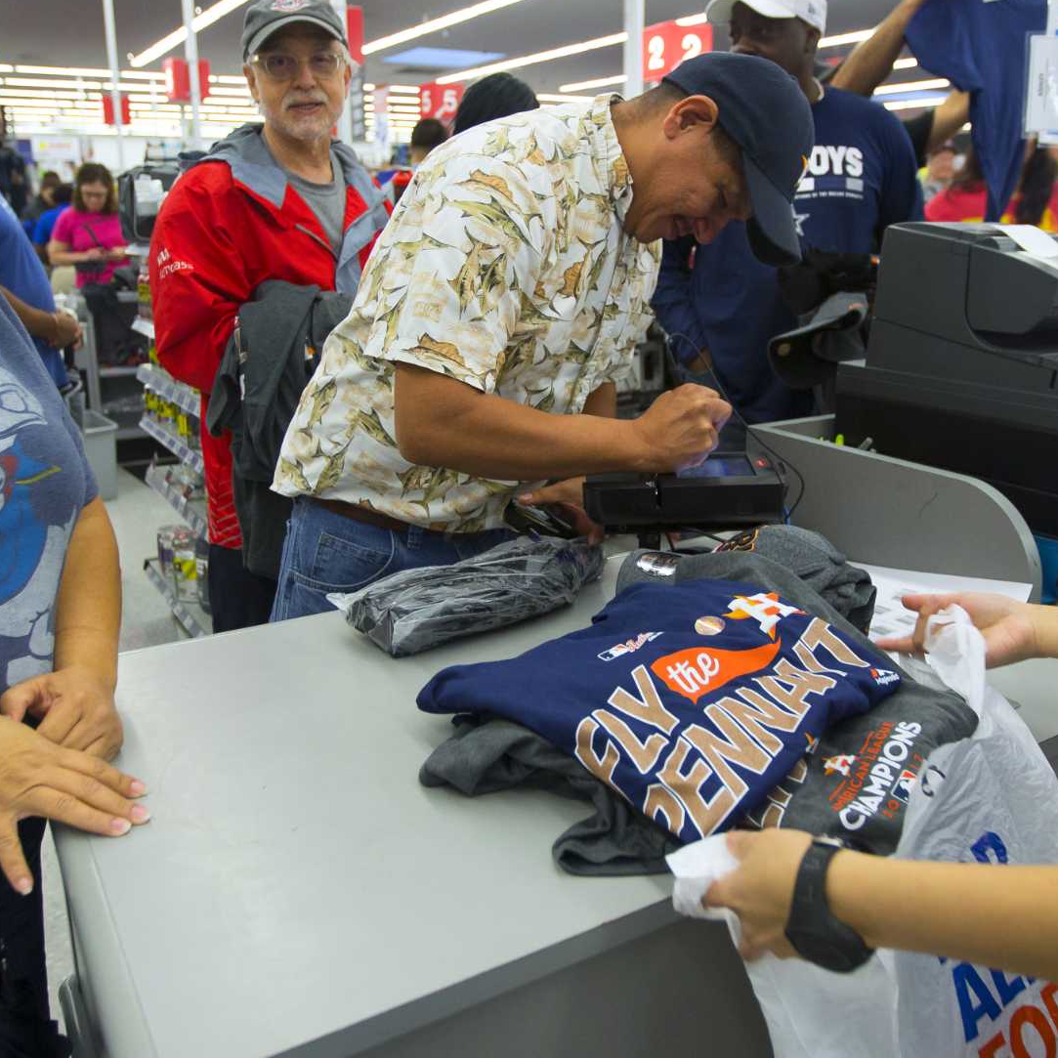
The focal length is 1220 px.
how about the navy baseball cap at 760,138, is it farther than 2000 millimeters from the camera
No
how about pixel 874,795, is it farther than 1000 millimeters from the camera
No
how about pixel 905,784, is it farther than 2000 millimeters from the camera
No
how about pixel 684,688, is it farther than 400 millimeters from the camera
Yes
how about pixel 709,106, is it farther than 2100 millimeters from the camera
No
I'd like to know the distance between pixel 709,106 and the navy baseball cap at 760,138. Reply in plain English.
The navy baseball cap at 760,138 lies at a distance from pixel 709,106 of about 57 millimeters.
